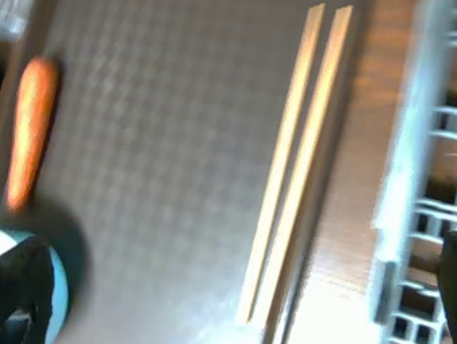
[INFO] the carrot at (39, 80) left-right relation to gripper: left
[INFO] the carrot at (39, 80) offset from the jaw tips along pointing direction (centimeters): 28.5
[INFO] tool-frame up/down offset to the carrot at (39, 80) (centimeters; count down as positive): 6.4
